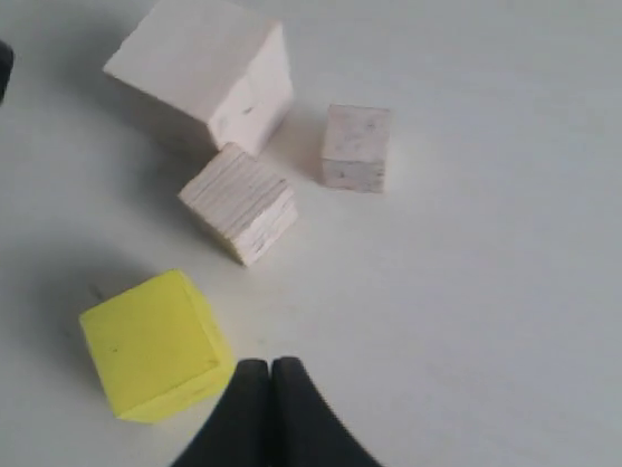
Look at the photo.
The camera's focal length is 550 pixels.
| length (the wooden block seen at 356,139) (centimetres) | 5.3 |
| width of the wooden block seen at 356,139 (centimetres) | 3.8 |
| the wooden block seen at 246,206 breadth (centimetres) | 6.4 |
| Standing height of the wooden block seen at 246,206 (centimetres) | 5.1 |
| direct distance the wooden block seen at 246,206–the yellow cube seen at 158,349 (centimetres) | 9.5 |
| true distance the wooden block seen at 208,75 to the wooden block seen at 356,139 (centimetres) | 9.7 |
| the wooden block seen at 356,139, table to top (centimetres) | 4.0 |
